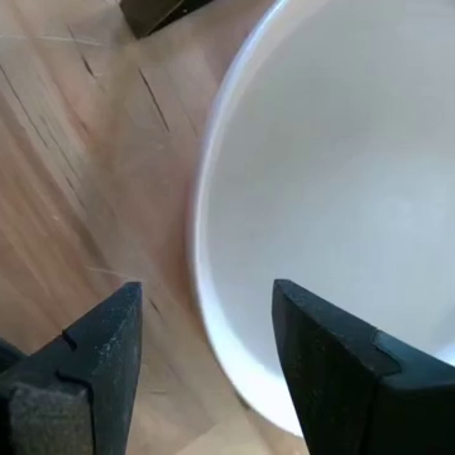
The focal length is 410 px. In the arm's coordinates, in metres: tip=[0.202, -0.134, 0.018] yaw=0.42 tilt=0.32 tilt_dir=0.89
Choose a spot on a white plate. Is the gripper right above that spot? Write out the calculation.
White plate: pixel (381, 195)
Where the gripper would land: (171, 259)
Error right in the image: about 0.086 m
Error up in the image: about 0.019 m
Image right, in the arm's axes = (cos(yaw), sin(yaw)) = (cos(0.42), sin(0.42)) = (0.913, 0.408)
Image up, in the arm's axes = (-sin(yaw), cos(yaw)) = (-0.408, 0.913)
Move = error right * image right + error up * image up = 0.086 * (0.913, 0.408) + 0.019 * (-0.408, 0.913) = (0.071, 0.052) m
Target = tip + move = (0.202, -0.134) + (0.071, 0.052) = (0.273, -0.082) m
Distance to move = sqrt(0.071^2 + 0.052^2) = 0.088 m
Lined up (within 0.02 m)? 0.088 >= 0.02, so no
